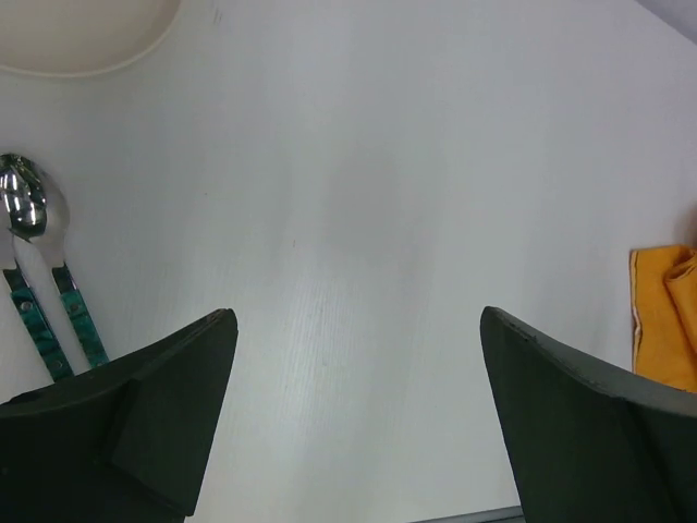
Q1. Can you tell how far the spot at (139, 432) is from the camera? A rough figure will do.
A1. 8 centimeters.

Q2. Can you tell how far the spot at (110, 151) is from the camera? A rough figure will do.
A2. 31 centimeters.

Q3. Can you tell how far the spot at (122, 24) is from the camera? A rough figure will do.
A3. 32 centimeters.

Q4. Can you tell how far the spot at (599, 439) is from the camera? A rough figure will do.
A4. 7 centimeters.

